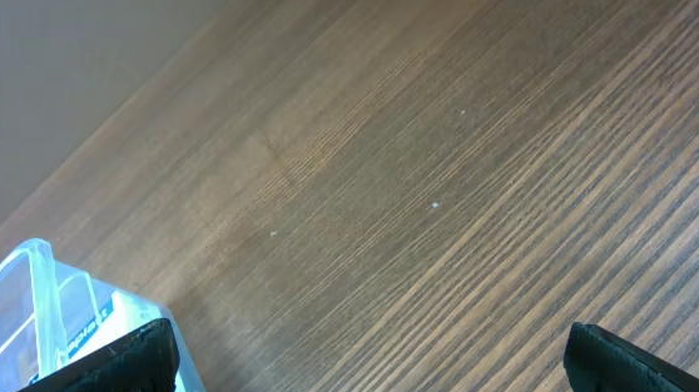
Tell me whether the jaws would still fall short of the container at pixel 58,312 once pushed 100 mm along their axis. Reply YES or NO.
NO
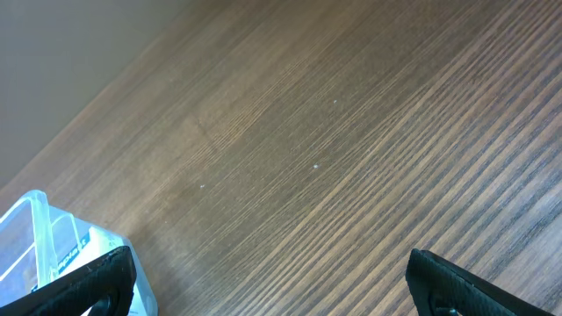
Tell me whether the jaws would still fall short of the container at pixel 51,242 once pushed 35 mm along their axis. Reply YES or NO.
YES
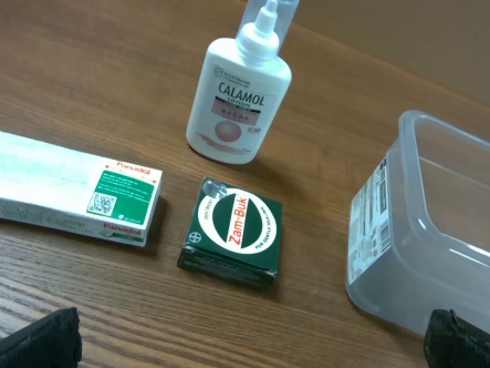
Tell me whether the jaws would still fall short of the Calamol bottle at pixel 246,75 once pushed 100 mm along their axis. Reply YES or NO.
YES
